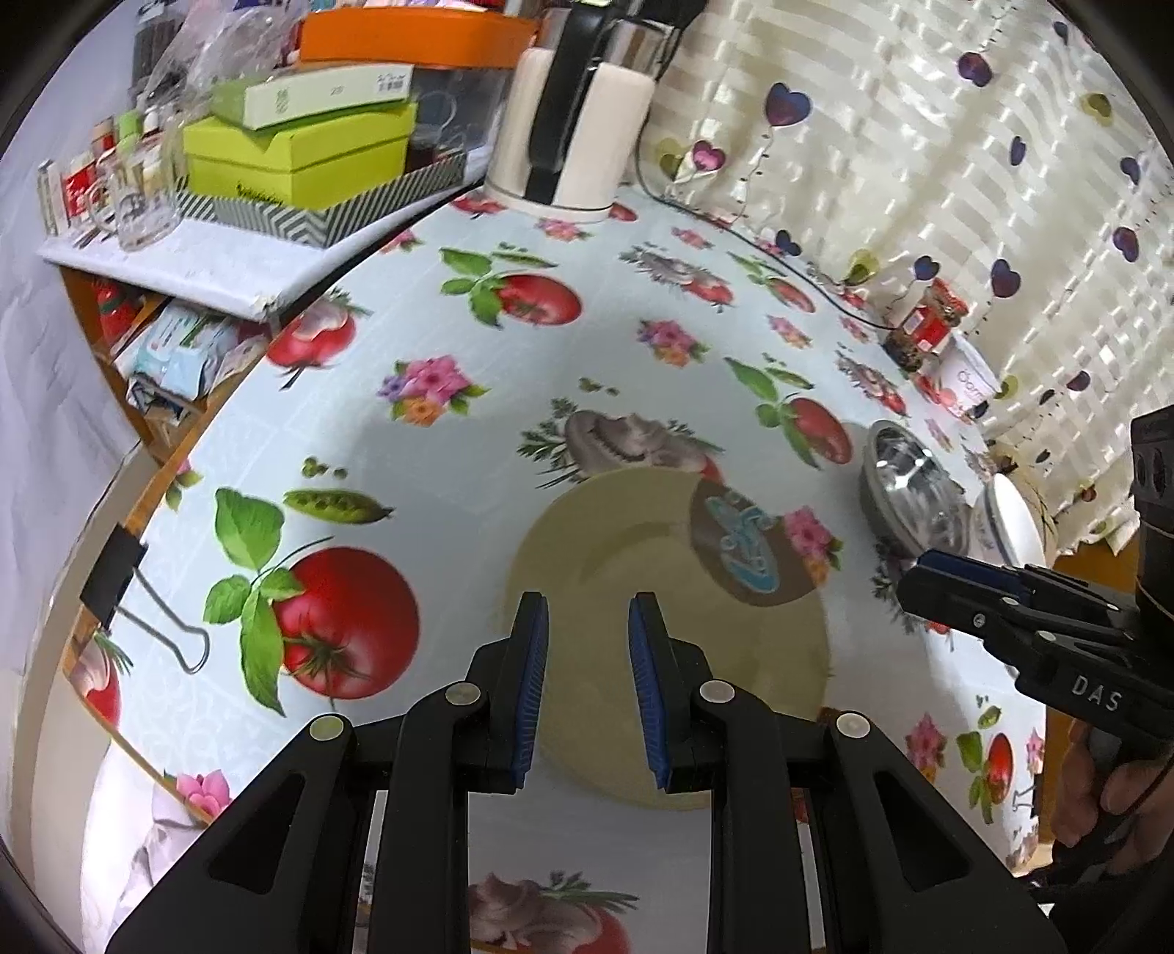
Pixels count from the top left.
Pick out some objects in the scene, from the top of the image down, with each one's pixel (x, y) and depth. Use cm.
- striped box: [323, 228]; 26.8 cm
- stainless steel bowl: [909, 500]; 30.4 cm
- beige round placemat: [726, 577]; 19.7 cm

